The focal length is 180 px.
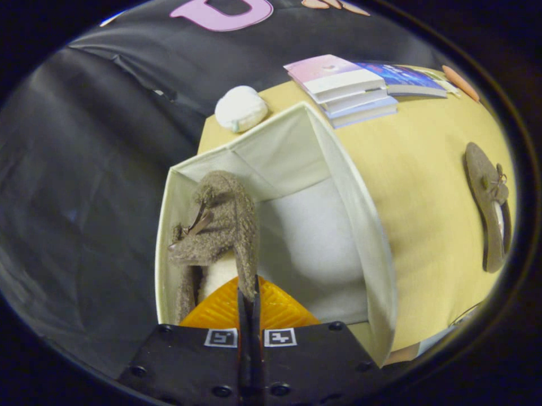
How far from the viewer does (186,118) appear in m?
0.685

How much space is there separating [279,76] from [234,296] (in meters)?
0.864

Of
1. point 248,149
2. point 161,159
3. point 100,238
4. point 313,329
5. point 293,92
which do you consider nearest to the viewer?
point 313,329

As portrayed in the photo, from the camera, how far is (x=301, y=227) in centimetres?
28.7

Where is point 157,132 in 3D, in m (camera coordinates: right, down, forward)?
(-0.417, -0.317, 0.559)

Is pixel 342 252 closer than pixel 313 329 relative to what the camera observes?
No

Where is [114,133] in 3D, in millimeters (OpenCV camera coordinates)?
(-487, -268, 391)

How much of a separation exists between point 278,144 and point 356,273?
21.7cm

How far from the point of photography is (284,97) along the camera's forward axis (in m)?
0.493

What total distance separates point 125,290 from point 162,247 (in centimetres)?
43.9

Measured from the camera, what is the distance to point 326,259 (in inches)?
9.82

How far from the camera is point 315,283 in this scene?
0.239 meters

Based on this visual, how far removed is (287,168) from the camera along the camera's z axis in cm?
24.7

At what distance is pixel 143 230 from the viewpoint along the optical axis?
0.461m

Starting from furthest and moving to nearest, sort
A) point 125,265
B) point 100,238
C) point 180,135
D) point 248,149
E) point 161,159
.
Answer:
point 180,135 > point 161,159 > point 125,265 > point 100,238 > point 248,149

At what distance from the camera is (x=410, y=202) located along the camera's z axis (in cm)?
23.4

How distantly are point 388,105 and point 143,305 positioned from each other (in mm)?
903

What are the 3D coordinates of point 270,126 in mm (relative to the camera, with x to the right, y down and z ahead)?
(1, -89, 174)

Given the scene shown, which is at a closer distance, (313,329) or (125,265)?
(313,329)

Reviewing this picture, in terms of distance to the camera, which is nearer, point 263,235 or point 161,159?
point 263,235

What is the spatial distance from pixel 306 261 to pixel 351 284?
3.14 inches

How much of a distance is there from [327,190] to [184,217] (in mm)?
220

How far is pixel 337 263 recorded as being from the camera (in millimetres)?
240
